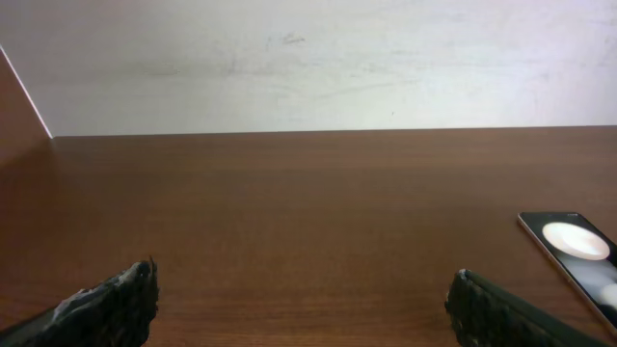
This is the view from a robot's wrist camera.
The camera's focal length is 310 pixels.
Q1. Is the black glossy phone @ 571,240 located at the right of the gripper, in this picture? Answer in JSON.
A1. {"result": true}

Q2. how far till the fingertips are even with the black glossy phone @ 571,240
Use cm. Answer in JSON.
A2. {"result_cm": 19.7}

